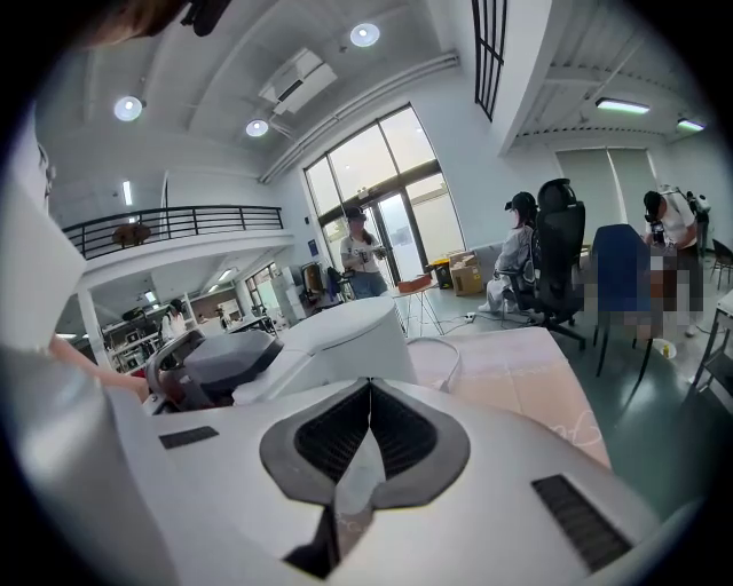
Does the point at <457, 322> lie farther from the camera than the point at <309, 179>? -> nope
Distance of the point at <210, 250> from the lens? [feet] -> 10.1
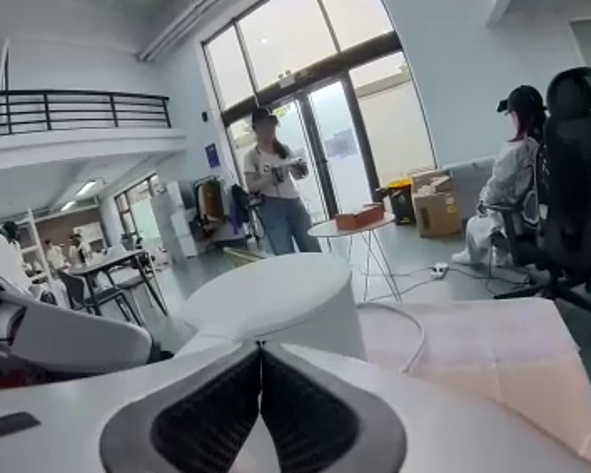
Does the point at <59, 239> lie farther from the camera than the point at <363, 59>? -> yep
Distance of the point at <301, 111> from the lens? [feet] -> 13.1
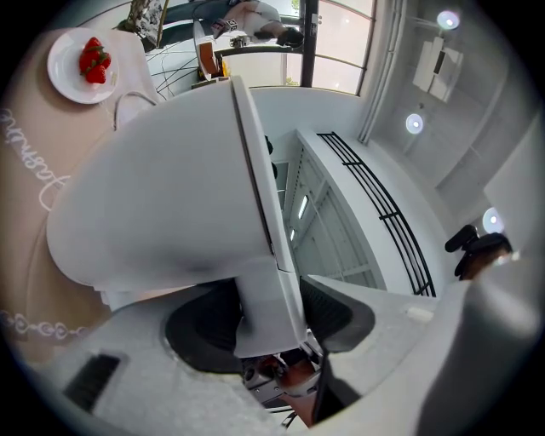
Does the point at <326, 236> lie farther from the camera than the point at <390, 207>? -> yep
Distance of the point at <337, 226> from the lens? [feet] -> 9.3
